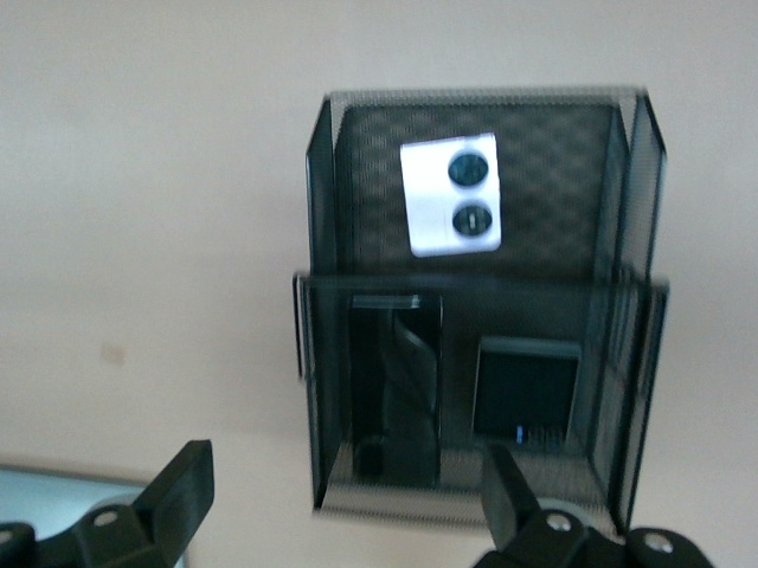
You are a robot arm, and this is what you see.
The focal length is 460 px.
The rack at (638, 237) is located 27.7 cm from the end effector's fingertips.
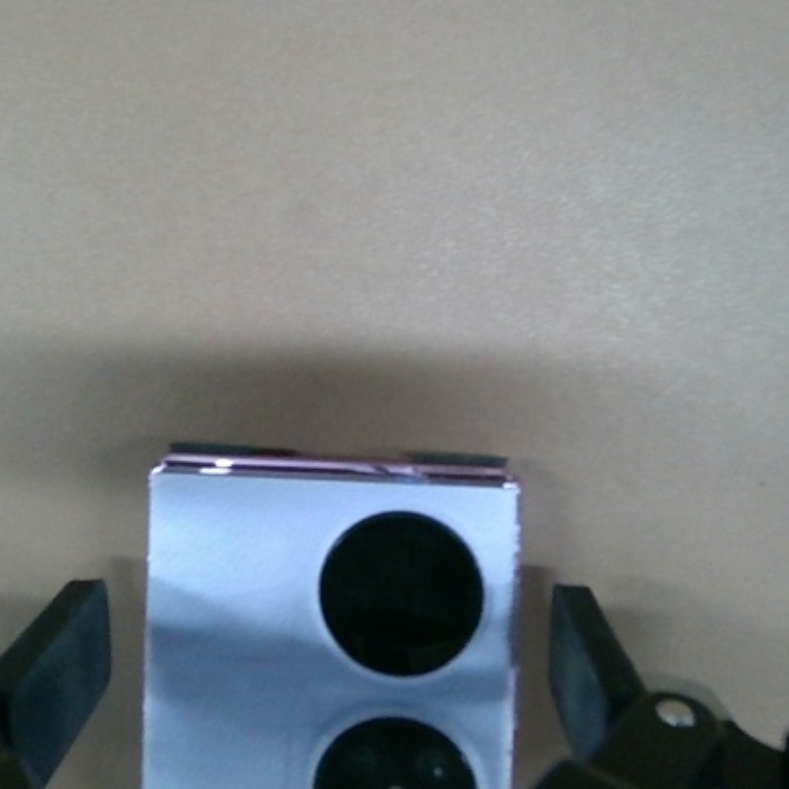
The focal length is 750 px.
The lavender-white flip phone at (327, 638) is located 2.2 cm from the end effector's fingertips.
